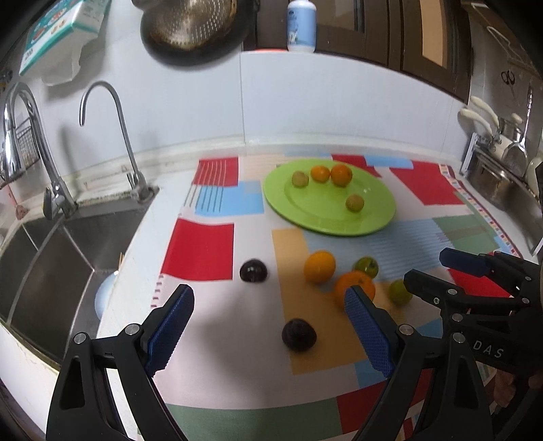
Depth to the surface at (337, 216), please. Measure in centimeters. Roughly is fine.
29 centimeters
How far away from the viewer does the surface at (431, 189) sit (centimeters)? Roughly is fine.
37 centimeters
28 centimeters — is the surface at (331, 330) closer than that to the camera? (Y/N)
Y
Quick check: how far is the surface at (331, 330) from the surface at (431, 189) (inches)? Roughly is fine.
17 inches
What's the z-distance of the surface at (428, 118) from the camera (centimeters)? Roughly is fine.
38 centimeters
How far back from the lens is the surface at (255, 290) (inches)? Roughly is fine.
8 inches
